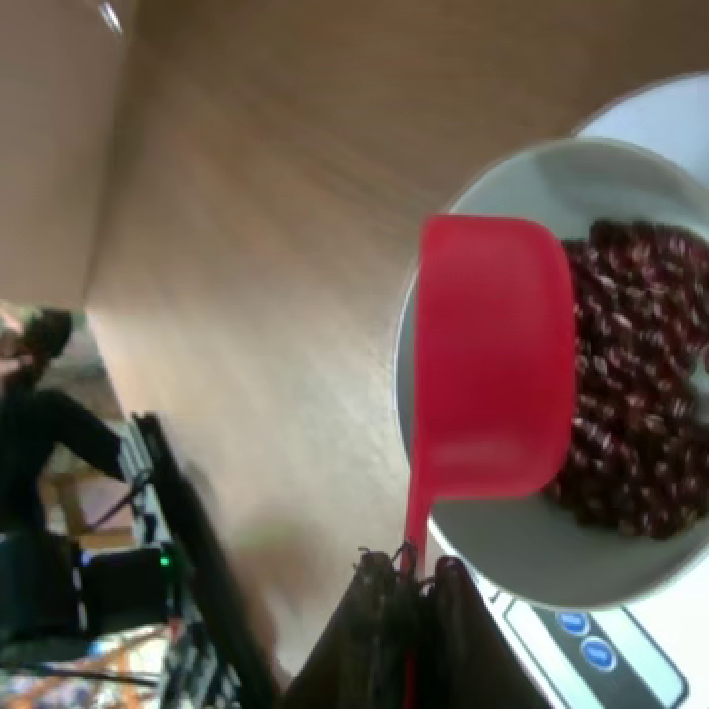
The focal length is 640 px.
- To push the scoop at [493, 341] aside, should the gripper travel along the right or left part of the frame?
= right
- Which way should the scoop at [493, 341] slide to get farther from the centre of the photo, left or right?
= right
